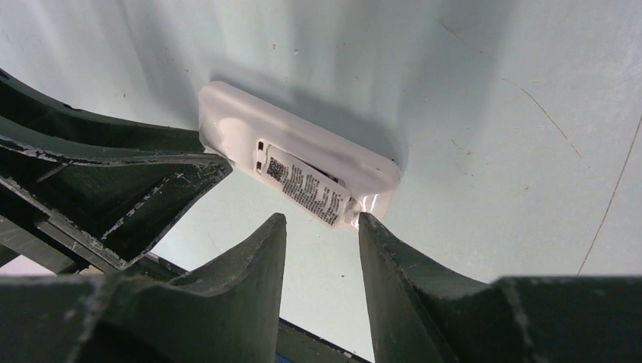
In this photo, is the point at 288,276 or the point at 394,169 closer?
the point at 394,169

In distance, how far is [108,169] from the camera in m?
0.161

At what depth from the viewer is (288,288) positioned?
0.891 ft

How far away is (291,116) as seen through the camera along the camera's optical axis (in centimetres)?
17.7

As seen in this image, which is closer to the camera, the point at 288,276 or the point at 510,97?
the point at 510,97

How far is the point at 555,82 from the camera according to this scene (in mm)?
118

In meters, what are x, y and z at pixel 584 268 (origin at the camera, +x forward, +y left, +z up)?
(0.142, -0.115, -0.038)

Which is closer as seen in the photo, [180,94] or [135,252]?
[135,252]

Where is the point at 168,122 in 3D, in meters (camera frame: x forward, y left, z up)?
(0.253, 0.121, 0.048)

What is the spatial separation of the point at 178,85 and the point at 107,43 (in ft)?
0.256

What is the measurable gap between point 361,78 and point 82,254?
16.1 centimetres

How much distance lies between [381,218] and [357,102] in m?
0.060

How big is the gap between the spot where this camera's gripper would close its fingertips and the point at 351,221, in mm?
25

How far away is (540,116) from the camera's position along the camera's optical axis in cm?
12.5

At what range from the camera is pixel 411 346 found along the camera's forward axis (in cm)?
6.3

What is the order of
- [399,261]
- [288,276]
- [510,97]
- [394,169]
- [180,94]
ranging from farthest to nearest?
[288,276], [180,94], [394,169], [510,97], [399,261]

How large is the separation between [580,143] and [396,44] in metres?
0.082

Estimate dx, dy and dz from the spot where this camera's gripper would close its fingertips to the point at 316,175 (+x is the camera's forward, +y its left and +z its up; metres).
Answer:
(0.017, 0.003, 0.021)

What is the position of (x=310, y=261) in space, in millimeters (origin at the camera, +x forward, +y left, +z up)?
(241, 10, -58)

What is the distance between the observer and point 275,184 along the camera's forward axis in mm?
183

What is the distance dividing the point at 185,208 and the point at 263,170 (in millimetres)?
54

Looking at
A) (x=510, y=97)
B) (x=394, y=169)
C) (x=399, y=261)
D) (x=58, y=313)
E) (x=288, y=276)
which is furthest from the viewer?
(x=288, y=276)

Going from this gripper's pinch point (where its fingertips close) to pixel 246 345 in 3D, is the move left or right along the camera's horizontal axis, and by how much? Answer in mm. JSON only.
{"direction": "left", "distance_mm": 16}

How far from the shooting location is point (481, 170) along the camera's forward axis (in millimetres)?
146

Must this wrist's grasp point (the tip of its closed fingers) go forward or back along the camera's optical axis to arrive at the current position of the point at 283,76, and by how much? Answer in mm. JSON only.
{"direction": "forward", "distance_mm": 29}

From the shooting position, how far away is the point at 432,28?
0.131 meters

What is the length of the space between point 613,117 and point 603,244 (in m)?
0.054
